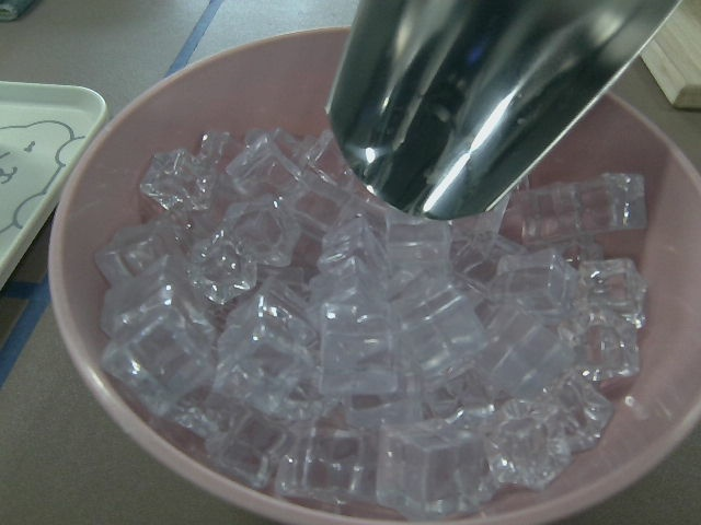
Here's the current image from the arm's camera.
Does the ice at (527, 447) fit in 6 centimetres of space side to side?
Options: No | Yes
Yes

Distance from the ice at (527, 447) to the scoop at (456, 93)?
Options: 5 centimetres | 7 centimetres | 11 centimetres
11 centimetres

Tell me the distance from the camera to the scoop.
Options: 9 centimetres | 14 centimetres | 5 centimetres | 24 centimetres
14 centimetres

